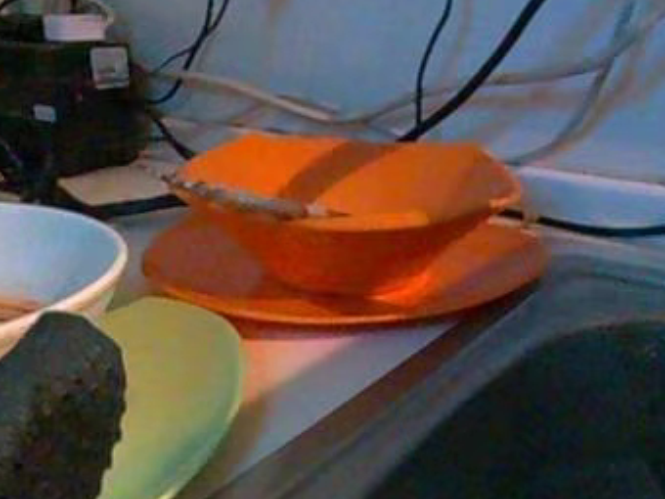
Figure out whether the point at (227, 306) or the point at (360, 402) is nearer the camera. the point at (360, 402)
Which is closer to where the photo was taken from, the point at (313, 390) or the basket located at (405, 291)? basket not found
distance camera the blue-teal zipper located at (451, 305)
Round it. not visible
